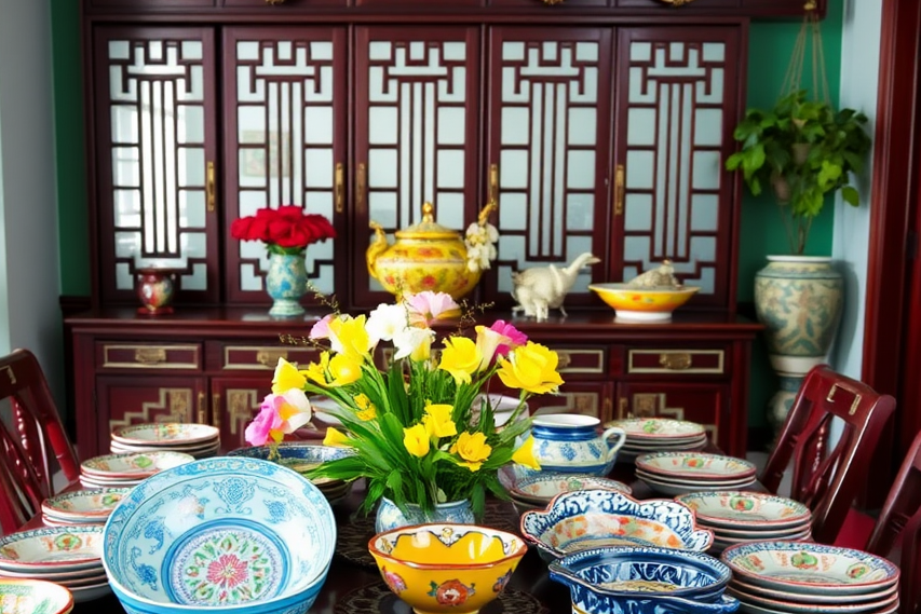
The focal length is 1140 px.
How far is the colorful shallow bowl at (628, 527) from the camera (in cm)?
165.5
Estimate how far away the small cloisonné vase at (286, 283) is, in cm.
393.8
